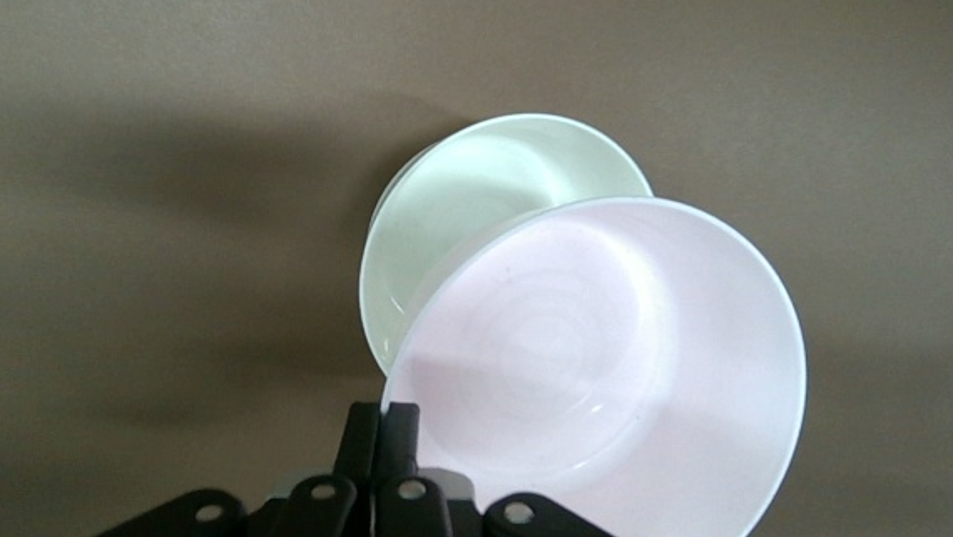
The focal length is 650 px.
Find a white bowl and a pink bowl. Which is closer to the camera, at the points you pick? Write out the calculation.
White bowl: at (460, 206), depth ≈ 26.2 cm
Pink bowl: at (621, 373), depth ≈ 20.3 cm
Comparison: 20.3 < 26.2
Closer: pink bowl
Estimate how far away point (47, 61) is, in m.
0.217
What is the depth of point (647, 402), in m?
0.200
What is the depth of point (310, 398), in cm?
27.0
